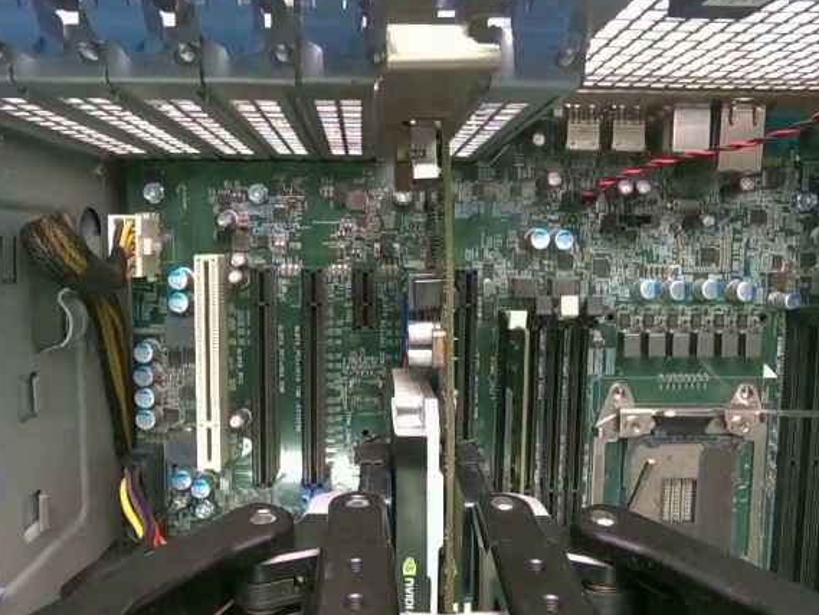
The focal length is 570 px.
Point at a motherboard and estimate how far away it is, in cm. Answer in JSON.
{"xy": [623, 310], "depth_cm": 23.7}
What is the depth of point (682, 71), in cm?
17.6
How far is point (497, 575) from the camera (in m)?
0.08
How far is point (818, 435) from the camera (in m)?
0.24
